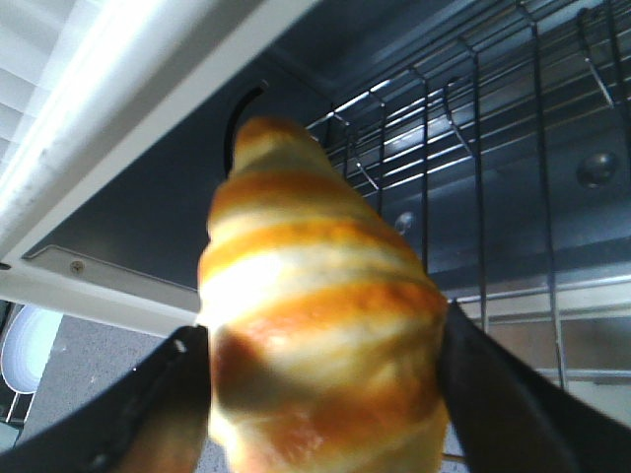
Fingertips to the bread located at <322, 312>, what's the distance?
Measured at the fingertips, my distance to the bread located at <322, 312> is 1.7 centimeters.
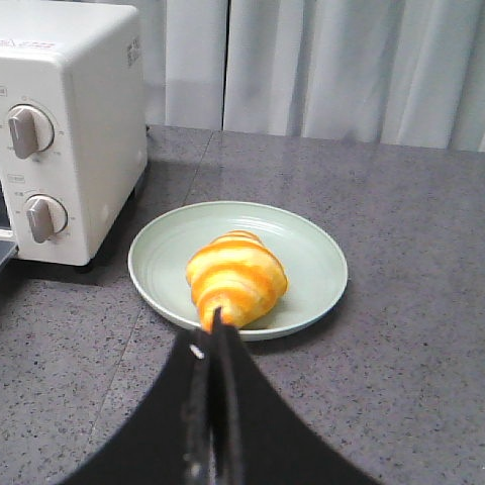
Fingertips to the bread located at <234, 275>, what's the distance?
Measured at the fingertips, my distance to the bread located at <234, 275> is 26.2 centimeters.
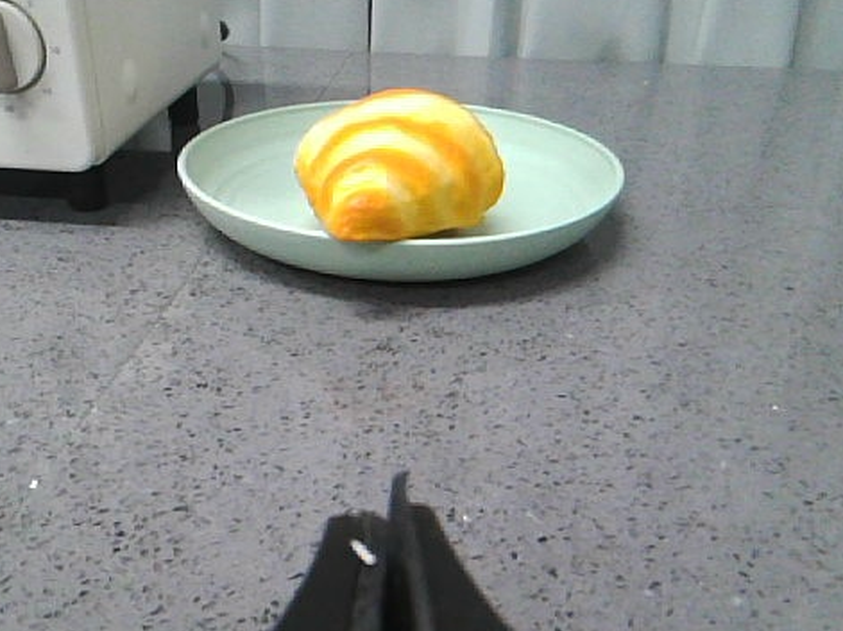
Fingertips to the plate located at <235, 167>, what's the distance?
Measured at the fingertips, my distance to the plate located at <235, 167> is 33.0 centimeters.
